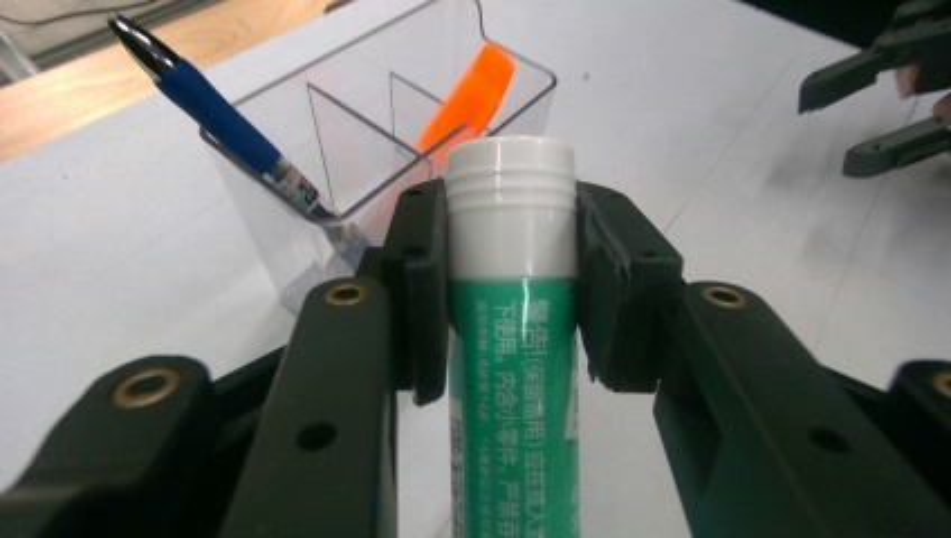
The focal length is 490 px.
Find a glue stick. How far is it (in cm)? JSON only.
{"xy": [510, 173], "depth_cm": 8.3}
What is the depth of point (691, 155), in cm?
31.7
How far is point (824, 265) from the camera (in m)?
0.274
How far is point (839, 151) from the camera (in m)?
0.335
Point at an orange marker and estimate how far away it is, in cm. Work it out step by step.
Pixel: (474, 101)
Endpoints: (449, 94), (488, 121)
Apparent size = sqrt((488 - 449)^2 + (121 - 94)^2) = 47 px
Physical size: about 1.7 cm
Depth = focal length * physical size / apparent size = 490 * 1.7 / 47 = 17.7 cm
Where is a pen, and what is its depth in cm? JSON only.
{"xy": [180, 81], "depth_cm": 13.3}
